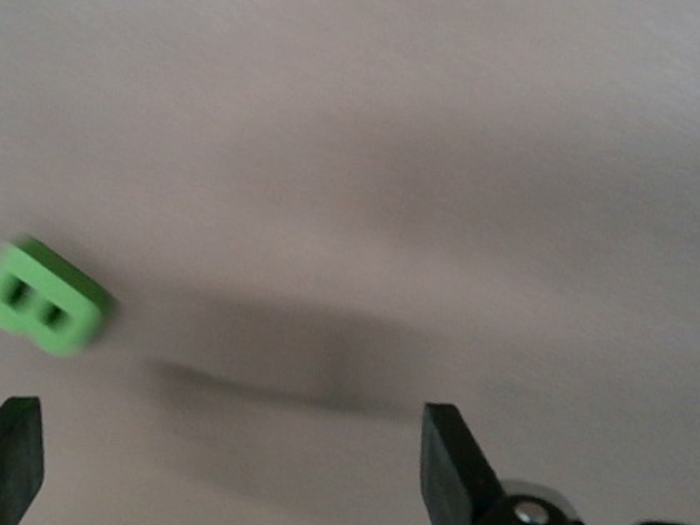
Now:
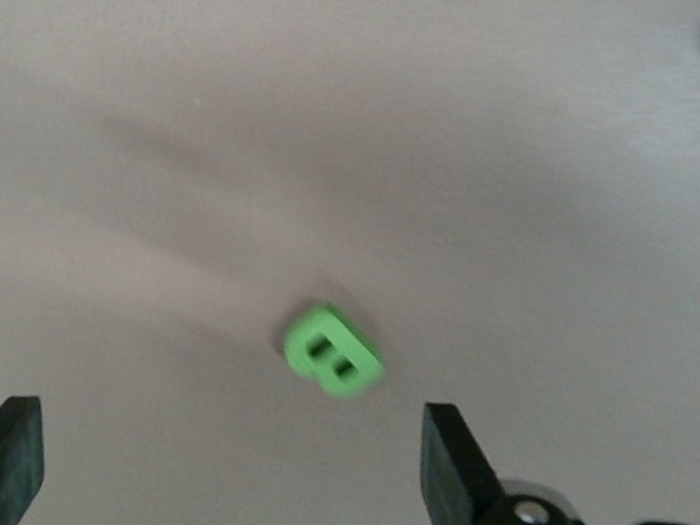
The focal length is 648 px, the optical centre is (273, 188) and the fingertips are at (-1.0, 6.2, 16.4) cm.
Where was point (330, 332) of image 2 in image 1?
[25, 273]
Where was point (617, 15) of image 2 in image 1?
out of view
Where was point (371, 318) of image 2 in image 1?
[92, 257]
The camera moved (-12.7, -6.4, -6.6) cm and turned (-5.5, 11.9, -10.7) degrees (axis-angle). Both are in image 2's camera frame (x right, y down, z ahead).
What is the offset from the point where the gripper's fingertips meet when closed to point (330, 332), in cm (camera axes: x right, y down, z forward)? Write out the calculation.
Match in image 1: (25, 273)
Lens distortion: small
Without the rotation = (25, 273) rotated by (5.5, -11.9, 10.7) degrees = (-150, 151)
Shift in x = -150 − 330 = -480 px
Pixels from centre = -150 − 273 = -423 px
Depth = (focal length × move right − pixels from centre × move ahead) / shift = (648 × (-12.7) − (-423) × (-6.6)) / (-480) = (-8229.6 − 2791.8) / (-480) = -11021.4 / (-480) = 23.0 cm
Right of the camera = (x − centre x) × depth / focal length = (330 − 273) × 23.0 / 648 = 2.0 cm
Down from the camera = (y − centre y) × depth / focal length = (332 − 188) × 23.0 / 648 = 5.1 cm
From the fingertips = (right, down, depth) − fingertips = (2.0, 5.1, 23.0) − (-1.0, 6.2, 16.4) = (3.0, -1.1, 6.6) cm
Between the fingers? no
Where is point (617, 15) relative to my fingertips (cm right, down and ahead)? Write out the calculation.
Match in image 1: out of view, so can't triangulate
Estimated depth ≈ 19.6 cm
Right of the camera = (x − centre x) × depth / focal length = (617 − 273) × 19.6 / 648 = 10.4 cm
Down from the camera = (y − centre y) × depth / focal length = (15 − 188) × 19.6 / 648 = -5.2 cm
From the fingertips = (right, down, depth) − fingertips = (10.4, -5.2, 19.6) − (-1.0, 6.2, 16.4) = (11.4, -11.4, 3.2) cm
Between the fingers? no
